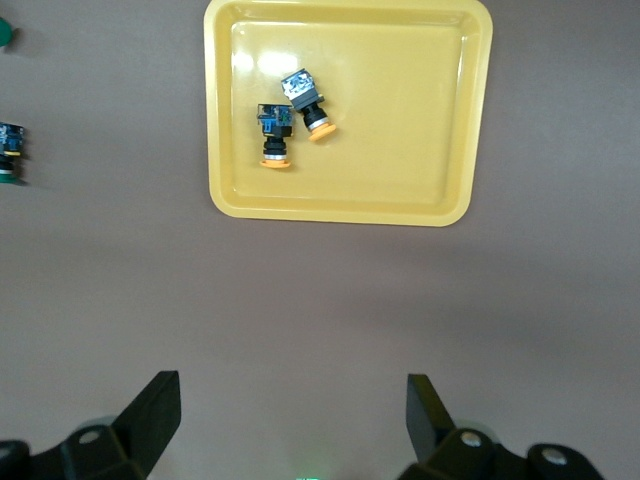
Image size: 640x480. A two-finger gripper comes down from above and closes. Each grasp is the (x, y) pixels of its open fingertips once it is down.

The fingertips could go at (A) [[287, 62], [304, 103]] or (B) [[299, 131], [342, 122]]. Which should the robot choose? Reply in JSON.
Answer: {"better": "B", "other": "finger_hits_object"}

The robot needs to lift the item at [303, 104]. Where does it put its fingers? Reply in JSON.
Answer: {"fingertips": [[299, 139], [336, 112]]}

